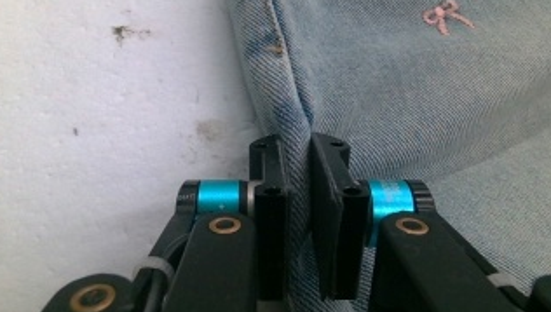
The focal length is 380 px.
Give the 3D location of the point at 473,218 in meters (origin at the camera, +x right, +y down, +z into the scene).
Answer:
(0.057, 0.018, 0.110)

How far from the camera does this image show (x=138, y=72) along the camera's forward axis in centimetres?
12.7

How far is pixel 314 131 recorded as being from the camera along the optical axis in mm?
103

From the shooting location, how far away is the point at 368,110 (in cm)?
11.5

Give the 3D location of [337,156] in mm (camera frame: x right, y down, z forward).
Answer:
(14, 0, 88)

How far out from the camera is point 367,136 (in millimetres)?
109

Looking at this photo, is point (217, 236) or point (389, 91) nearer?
point (217, 236)

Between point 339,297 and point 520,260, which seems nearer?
point 339,297

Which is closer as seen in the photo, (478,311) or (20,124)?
(478,311)

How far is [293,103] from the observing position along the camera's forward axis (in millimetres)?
102

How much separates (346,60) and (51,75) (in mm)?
96

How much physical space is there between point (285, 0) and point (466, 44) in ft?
0.24

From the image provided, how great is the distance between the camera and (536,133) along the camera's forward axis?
0.482 feet

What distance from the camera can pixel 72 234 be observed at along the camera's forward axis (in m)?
0.10

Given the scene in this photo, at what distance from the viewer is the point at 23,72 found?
0.383 ft

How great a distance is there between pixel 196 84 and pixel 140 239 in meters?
0.06

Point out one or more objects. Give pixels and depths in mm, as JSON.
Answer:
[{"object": "skirt", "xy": [431, 86], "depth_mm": 125}]

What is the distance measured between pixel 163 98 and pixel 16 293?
2.70 inches
